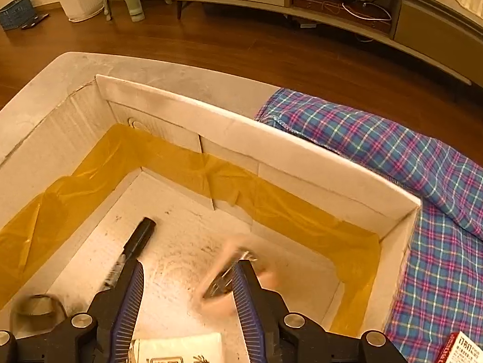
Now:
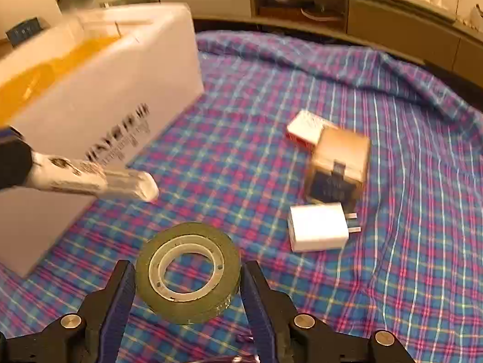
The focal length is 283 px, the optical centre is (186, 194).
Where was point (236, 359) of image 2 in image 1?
out of view
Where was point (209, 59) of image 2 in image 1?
hidden
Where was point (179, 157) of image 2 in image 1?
out of view
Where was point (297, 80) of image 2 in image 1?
[446, 239]
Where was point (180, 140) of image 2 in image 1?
out of view
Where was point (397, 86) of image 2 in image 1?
out of view
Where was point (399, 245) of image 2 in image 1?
out of view
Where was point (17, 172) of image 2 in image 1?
moved
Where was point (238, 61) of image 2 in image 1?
hidden
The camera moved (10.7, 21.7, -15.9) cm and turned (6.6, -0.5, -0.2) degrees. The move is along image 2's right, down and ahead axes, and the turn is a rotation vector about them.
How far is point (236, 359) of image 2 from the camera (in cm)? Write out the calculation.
In image 1: out of view, so can't triangulate
Depth ~ 15.3 cm
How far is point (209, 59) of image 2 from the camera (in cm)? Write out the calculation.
In image 1: hidden, so can't triangulate
Depth ~ 40.3 cm
